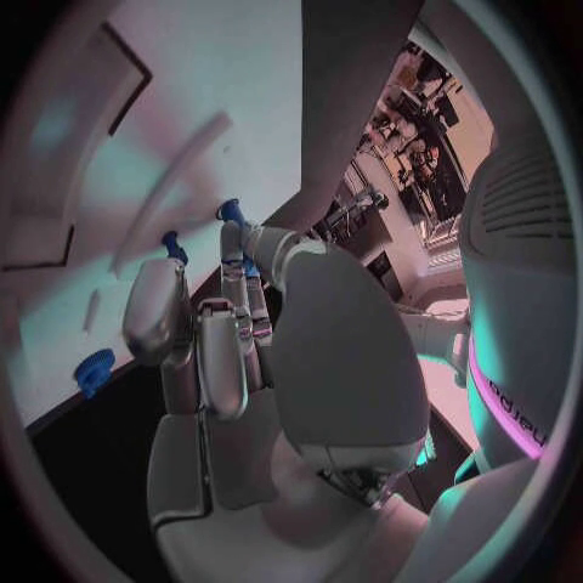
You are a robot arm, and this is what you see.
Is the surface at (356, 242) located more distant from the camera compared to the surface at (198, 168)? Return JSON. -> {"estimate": true}
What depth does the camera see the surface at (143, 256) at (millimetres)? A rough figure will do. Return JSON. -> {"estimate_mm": 85}
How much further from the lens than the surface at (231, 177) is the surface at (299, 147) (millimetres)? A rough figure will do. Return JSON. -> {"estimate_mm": 22}
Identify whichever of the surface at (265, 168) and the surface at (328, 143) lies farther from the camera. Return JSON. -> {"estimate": "surface at (328, 143)"}
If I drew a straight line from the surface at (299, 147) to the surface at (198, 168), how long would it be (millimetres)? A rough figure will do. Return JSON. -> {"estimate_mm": 89}
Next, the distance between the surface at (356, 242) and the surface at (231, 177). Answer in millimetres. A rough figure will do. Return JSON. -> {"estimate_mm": 1467}
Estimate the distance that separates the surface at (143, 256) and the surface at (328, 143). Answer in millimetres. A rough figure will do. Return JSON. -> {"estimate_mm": 192}
